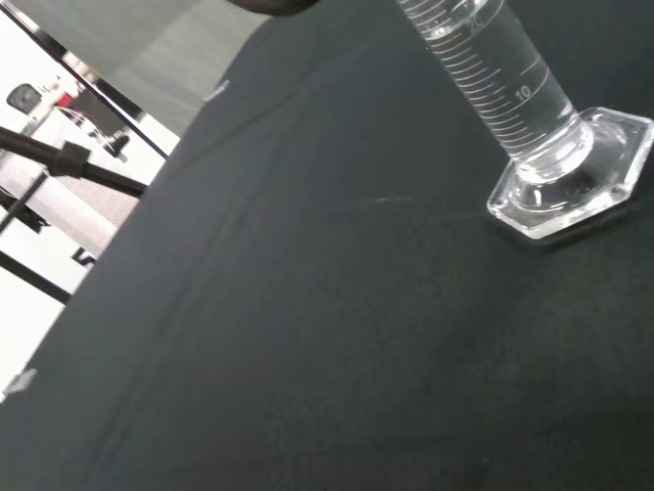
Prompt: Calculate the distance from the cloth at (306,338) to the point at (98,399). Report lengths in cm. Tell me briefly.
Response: Straight line: 18.2 cm.

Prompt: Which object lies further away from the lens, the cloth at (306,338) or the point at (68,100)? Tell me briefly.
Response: The farther one is the point at (68,100).

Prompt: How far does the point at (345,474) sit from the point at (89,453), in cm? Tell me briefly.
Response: About 20.2 cm.

